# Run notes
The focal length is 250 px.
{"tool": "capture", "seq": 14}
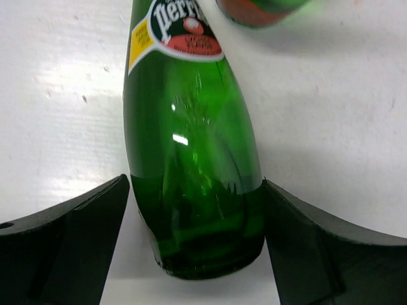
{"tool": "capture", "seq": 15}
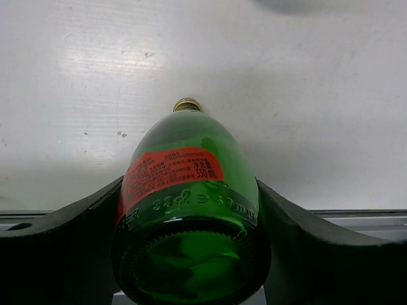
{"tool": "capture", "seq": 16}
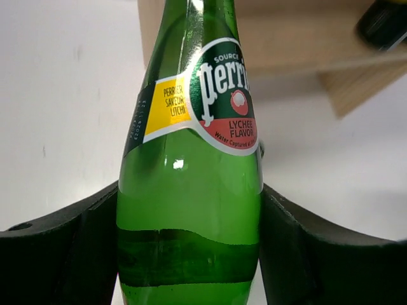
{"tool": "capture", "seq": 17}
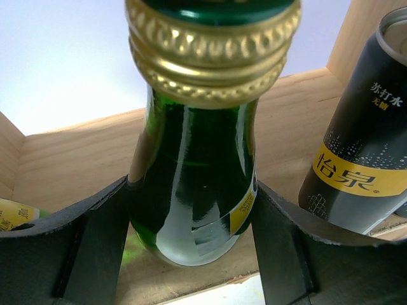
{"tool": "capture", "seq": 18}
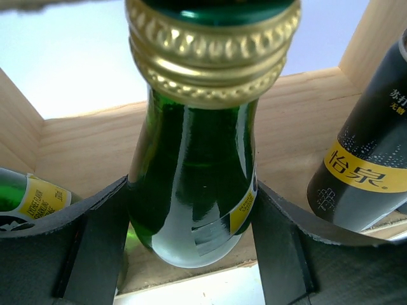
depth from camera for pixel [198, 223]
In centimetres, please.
9.7 centimetres

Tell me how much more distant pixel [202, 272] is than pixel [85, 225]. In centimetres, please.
10.9 centimetres

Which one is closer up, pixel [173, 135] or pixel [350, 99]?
pixel [173, 135]

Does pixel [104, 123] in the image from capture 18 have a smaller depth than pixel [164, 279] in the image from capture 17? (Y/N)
N

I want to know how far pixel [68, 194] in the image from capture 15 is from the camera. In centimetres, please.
26.2 centimetres

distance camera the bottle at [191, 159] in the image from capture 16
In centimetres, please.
9.0 centimetres

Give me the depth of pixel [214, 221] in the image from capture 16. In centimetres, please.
9.2 centimetres

